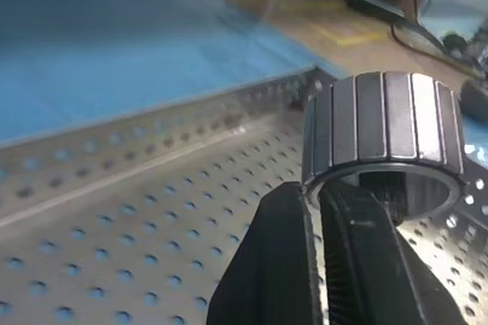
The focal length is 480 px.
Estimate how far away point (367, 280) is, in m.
0.065
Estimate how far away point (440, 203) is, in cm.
10.7
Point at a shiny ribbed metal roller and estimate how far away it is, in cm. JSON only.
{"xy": [382, 131], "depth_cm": 9.6}
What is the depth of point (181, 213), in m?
0.240
